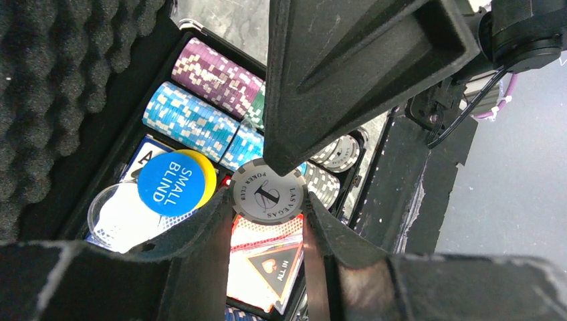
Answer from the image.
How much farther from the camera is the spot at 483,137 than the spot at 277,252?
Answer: 14 centimeters more distance.
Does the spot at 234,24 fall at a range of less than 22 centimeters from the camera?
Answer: No
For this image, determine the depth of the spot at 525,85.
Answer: I'd say 42 centimeters.
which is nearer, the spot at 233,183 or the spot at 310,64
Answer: The spot at 310,64 is nearer.
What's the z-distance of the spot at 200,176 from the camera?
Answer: 23 centimeters, roughly.
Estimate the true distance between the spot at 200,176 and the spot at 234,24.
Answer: Close to 16 centimeters.
